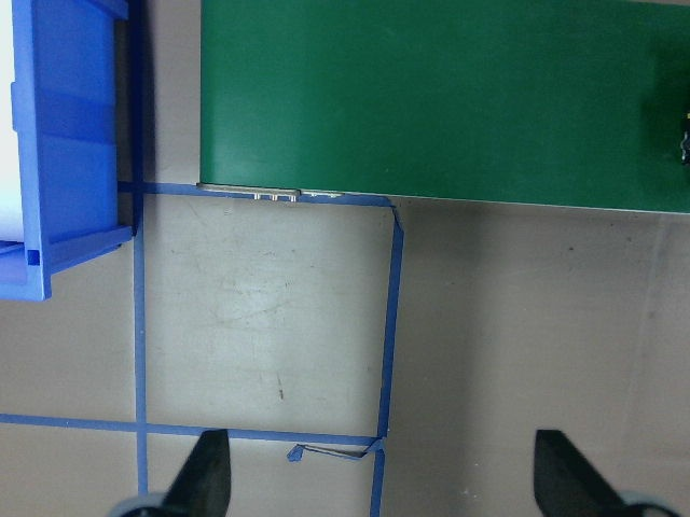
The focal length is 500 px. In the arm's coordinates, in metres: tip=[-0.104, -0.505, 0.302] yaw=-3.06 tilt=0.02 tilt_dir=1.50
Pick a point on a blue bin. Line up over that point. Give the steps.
Blue bin: pixel (63, 88)
Going straight down, the gripper lands at: (364, 276)
Error right in the image ≈ -0.213 m
Error up in the image ≈ 0.156 m
Image right, in the arm's axes = (cos(yaw), sin(yaw)) = (cos(-3.06), sin(-3.06)) = (-0.997, -0.082)
Image up, in the arm's axes = (-sin(yaw), cos(yaw)) = (0.082, -0.997)
Move = error right * image right + error up * image up = -0.213 * (-0.997, -0.082) + 0.156 * (0.082, -0.997) = (0.225, -0.138) m
Target = tip + move = (-0.104, -0.505) + (0.225, -0.138) = (0.121, -0.643) m
Length of the move = sqrt(0.225^2 + (-0.138)^2) = 0.264 m
Lined up already (within 0.02 m)? 0.264 >= 0.02, so no
